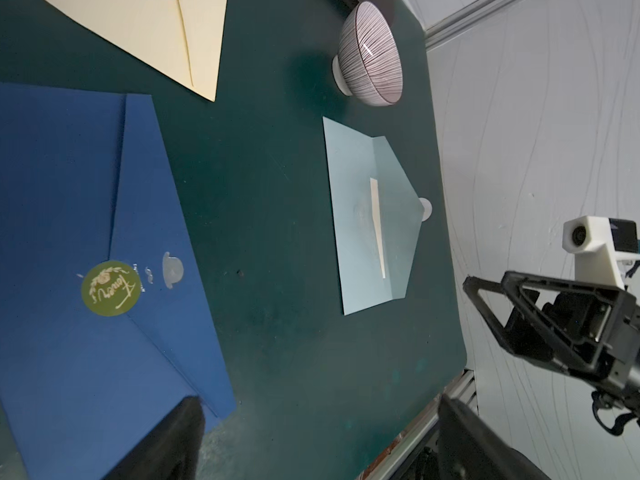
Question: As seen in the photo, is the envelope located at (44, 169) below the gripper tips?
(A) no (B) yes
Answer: A

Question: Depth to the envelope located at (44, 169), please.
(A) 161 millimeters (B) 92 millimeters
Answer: A

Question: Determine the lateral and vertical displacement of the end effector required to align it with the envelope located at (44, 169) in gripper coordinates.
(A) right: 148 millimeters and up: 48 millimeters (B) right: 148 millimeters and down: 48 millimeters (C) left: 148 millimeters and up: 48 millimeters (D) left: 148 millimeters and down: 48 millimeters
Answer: C

